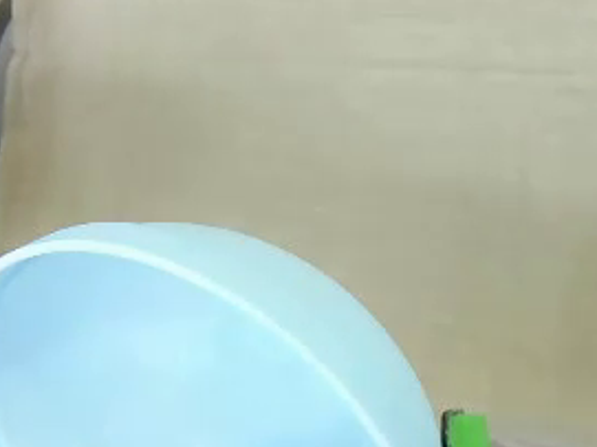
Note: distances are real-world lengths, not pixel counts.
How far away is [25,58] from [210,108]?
144mm

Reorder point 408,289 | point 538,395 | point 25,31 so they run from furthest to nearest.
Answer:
point 25,31 → point 408,289 → point 538,395

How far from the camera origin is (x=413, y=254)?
1.274ft

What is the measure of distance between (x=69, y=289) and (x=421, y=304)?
0.252m

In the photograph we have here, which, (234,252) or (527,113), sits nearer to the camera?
(234,252)

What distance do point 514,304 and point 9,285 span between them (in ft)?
0.869

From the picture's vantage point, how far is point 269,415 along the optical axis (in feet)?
0.539

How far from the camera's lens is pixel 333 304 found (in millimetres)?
131

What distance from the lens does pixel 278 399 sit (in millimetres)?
162

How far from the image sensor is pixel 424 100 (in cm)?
38.1

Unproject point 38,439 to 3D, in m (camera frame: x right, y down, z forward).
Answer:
(-0.061, 0.048, 0.173)

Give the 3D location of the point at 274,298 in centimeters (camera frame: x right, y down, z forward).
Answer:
(-0.4, 1.1, 12.1)

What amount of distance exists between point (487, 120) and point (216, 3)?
16.4 centimetres

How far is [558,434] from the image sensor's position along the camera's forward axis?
0.361m

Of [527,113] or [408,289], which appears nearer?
[527,113]

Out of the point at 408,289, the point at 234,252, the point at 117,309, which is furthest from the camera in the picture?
the point at 408,289

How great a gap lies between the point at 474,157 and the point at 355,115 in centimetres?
6.5

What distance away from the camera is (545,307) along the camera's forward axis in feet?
1.176

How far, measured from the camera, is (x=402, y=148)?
15.24 inches

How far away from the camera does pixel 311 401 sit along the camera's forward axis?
158 mm

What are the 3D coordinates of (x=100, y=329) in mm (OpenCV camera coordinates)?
(-42, 22, 165)

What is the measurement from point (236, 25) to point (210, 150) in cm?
6.9

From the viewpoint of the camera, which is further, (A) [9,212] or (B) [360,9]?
(A) [9,212]
